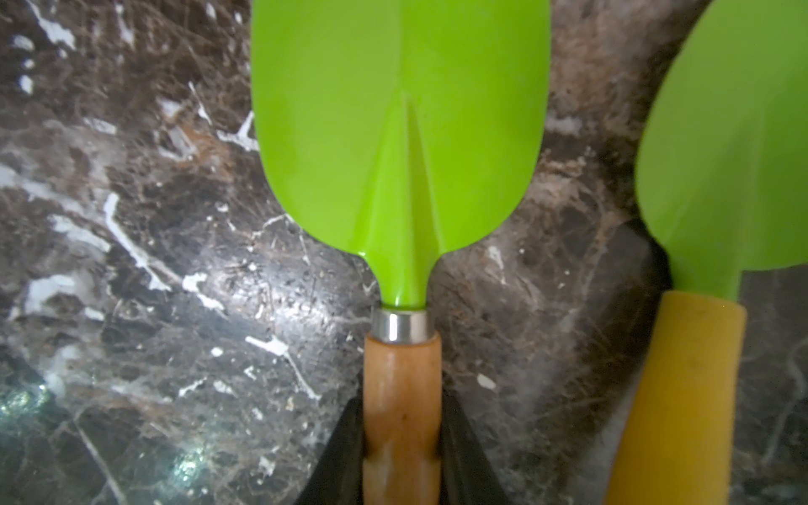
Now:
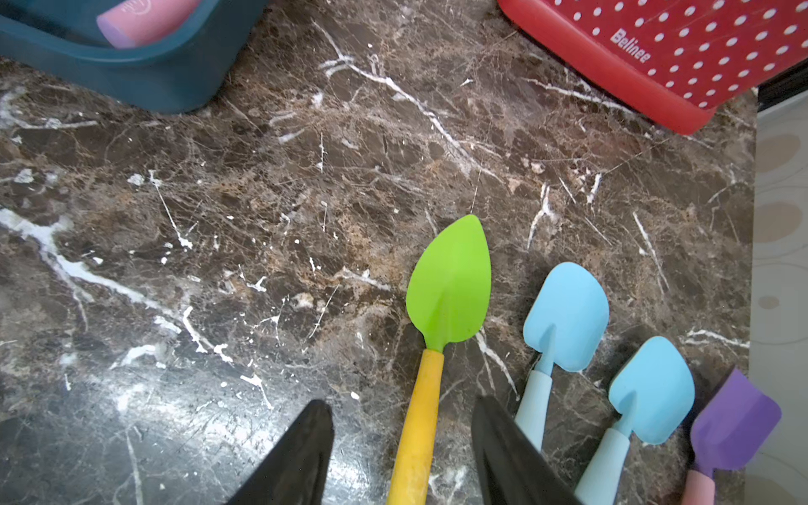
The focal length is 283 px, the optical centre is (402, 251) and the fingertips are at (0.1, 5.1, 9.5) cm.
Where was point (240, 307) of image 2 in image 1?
[216, 192]
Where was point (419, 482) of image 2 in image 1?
out of view
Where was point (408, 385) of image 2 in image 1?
[614, 366]
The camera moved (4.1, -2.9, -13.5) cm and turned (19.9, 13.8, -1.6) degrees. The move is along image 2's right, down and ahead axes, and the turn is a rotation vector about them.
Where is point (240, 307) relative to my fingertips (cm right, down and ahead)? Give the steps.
Match in image 1: (216, 192)
Lens distortion: small
Corrected for the turn = (216, 192) rotated by (-19.9, -13.8, 1.6) degrees = (103, 283)
Shift in x = 103 - 240 = -137 px
Pixels from centre = 103 - 402 = -299 px
Depth = (focal length * move right - pixels from centre * move ahead) / shift = (283 * 4.1 - (-299) * (-13.5)) / (-137) = (1160.3 - 4036.5) / (-137) = -2876.2 / (-137) = 21.0 cm
Right of the camera ~ -12.0 cm
Down from the camera ~ 3.9 cm
From the fingertips = (right, down, depth) - fingertips = (-12.0, 3.9, 21.0) - (0.1, 5.1, 9.5) = (-12.1, -1.2, 11.5) cm
Is that point where the fingertips would close? no
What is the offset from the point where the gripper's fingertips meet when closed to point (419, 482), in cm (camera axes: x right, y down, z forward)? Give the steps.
Match in image 1: out of view, so can't triangulate
Depth ~ 18.3 cm
Right of the camera ~ 1.1 cm
Down from the camera ~ 14.0 cm
From the fingertips = (right, down, depth) - fingertips = (1.1, 14.0, 18.3) - (0.1, 5.1, 9.5) = (1.0, 8.9, 8.8) cm
Is that point where the fingertips would close? no
